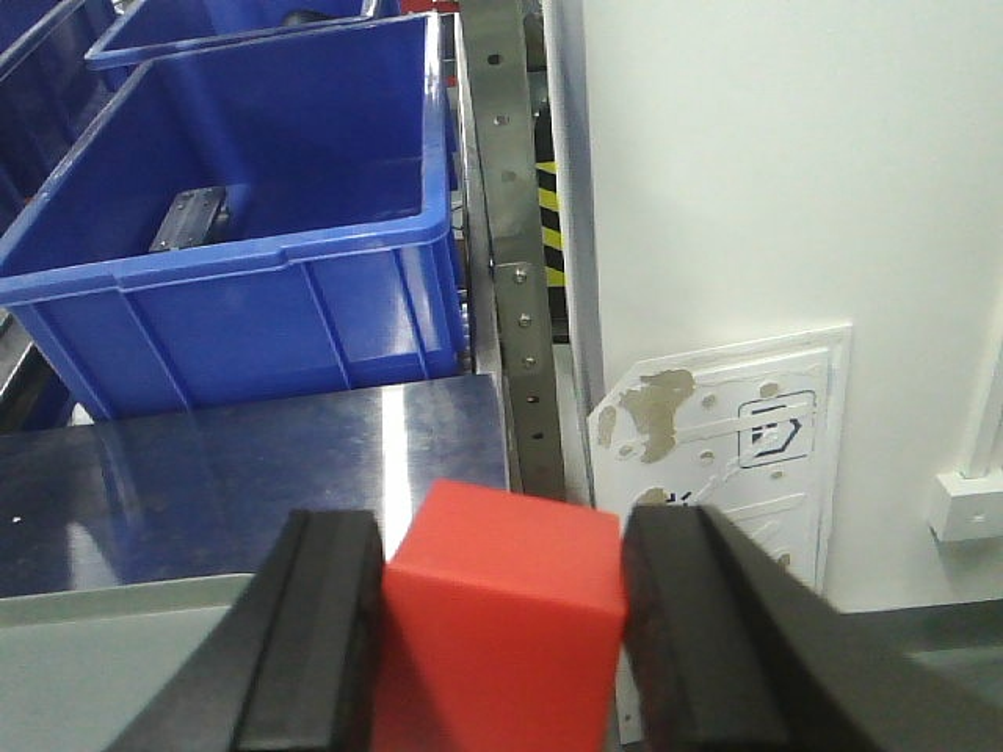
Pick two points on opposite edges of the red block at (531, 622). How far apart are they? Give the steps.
True size ~ 2.9 cm
Opposite edges: (387, 614), (623, 628)
Size in pixels = sqrt((623 - 387)**2 + (628 - 614)**2) = 236 px
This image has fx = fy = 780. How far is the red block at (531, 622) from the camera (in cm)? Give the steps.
Distance from the camera = focal length * true size / size in pixels = 780 * 2.9 / 236 = 9.6 cm
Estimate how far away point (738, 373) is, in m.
0.917
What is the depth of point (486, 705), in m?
0.097
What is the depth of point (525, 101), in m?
0.683
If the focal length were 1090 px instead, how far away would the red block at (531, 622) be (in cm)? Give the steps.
Distance from the camera = focal length * true size / size in pixels = 1090 * 2.9 / 236 = 13.4 cm
